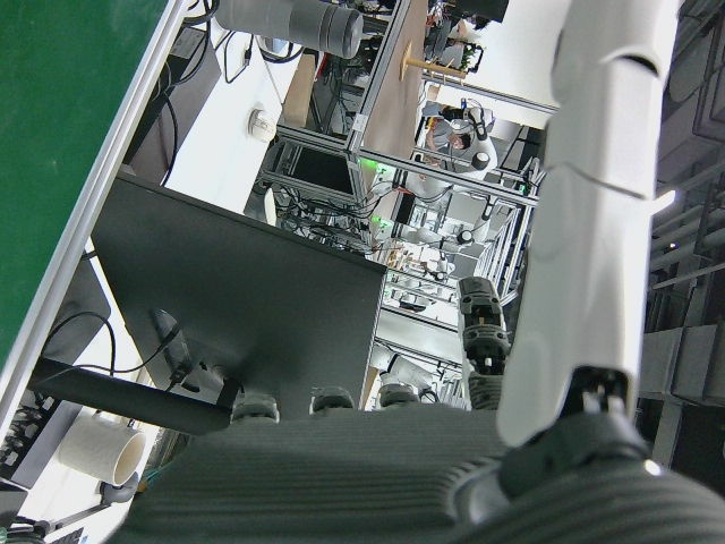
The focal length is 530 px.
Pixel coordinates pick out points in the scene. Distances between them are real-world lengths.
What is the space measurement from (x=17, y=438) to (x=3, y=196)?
0.619 metres

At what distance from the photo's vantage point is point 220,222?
0.473 metres

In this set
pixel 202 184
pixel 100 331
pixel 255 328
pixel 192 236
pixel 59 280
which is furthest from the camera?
pixel 202 184

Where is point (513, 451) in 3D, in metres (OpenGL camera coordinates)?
(0.026, -0.031, -0.091)

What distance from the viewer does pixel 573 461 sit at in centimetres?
8.0

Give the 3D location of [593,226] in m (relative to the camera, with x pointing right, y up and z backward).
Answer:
(0.040, 0.009, -0.092)

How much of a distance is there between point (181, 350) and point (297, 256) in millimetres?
295

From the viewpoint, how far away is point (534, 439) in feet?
0.302

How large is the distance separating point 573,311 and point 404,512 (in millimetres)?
46

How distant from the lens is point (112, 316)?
808mm

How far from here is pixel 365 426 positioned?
117 millimetres

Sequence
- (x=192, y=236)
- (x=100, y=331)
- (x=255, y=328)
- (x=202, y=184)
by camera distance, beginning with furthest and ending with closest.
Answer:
(x=202, y=184) > (x=100, y=331) > (x=255, y=328) > (x=192, y=236)

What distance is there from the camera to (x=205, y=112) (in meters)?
0.910

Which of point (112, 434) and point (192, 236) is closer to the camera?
point (192, 236)

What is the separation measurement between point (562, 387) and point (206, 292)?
0.504m

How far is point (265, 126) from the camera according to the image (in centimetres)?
112.4

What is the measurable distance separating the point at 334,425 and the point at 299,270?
1.209 ft

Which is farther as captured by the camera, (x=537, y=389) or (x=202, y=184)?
(x=202, y=184)

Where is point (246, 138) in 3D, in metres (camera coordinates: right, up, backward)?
(-0.251, 0.292, -1.120)

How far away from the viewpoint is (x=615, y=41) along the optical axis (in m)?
0.107

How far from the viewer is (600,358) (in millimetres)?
87

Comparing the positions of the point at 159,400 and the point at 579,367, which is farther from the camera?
the point at 159,400

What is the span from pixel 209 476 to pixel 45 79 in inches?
7.24
